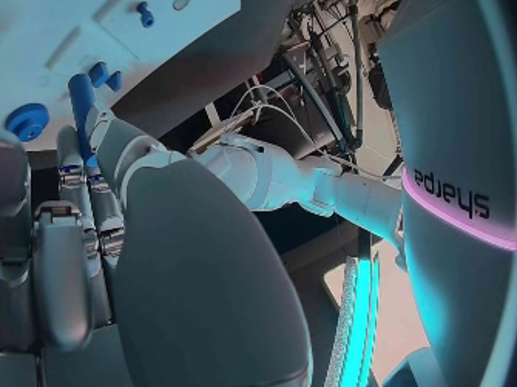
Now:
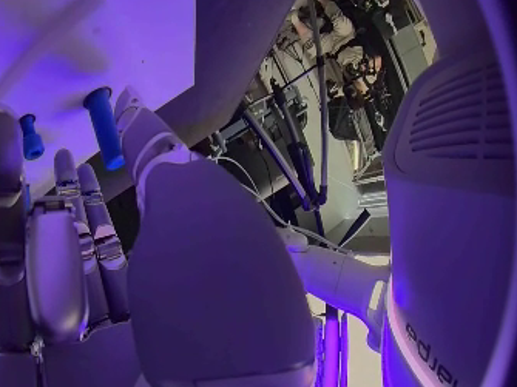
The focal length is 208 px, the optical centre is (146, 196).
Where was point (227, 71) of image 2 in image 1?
[264, 3]
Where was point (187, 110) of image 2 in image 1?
[234, 36]
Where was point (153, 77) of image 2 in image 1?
out of view
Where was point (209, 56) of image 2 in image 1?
out of view
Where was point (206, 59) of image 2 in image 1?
out of view
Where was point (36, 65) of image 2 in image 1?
out of view
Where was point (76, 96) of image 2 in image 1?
out of view
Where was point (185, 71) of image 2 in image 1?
out of view
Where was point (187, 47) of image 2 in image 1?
out of view
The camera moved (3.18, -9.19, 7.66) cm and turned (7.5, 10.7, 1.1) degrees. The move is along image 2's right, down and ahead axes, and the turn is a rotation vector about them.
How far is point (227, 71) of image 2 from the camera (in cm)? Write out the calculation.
Match in image 1: (264, 3)
Lens distortion: too large to triangulate
Depth by eye ≈ 24.5 cm
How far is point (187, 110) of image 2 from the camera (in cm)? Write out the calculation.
Match in image 1: (234, 36)
Lens distortion: too large to triangulate
Depth by eye ≈ 30.1 cm
